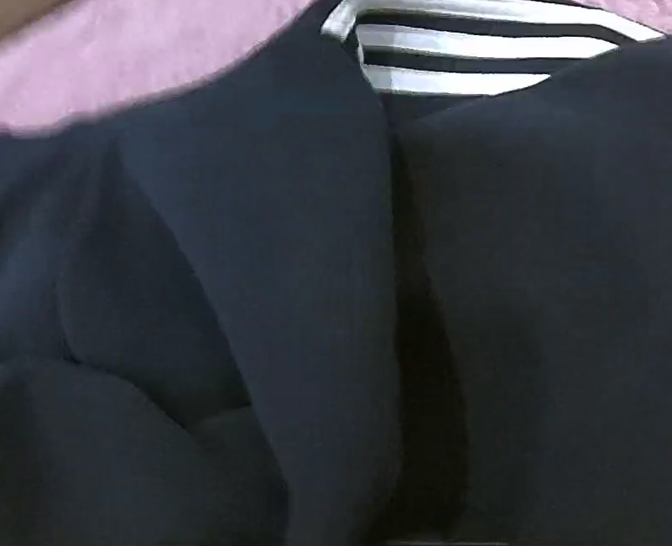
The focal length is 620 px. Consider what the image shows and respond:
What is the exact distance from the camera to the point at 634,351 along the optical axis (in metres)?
0.151

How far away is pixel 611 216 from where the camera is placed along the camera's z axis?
17.4cm

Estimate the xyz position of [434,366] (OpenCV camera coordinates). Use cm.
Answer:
(2.7, 2.5, 16.9)

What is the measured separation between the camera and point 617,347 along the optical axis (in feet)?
0.503

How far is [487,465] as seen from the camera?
149 mm

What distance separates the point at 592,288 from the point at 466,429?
5.4 centimetres

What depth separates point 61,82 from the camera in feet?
1.437

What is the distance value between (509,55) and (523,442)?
15.9 centimetres

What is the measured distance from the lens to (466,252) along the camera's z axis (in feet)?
0.610

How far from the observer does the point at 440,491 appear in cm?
14.8

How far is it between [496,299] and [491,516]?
62mm

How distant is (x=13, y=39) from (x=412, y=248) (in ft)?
1.946

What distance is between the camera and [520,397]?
0.514 feet

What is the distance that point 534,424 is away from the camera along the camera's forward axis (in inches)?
5.94

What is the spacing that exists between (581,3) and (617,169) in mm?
120

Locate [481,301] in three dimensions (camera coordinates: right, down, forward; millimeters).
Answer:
(42, 8, 175)

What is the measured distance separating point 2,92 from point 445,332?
0.509 m

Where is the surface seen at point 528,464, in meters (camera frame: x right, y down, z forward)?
(0.049, 0.047, 0.146)
